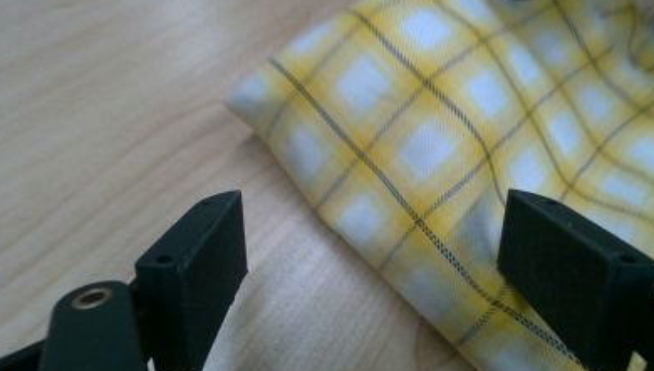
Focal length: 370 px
Q1. What's the camera depth reading for the table at (86, 98)?
A1. 156mm

Q2. Which one is closer up, the cloth at (482, 148) or pixel (587, 99)?
A2. The cloth at (482, 148)

Q3. How do pixel (77, 12) and pixel (62, 111) compare, which is closer to the camera?
A3. Pixel (62, 111)

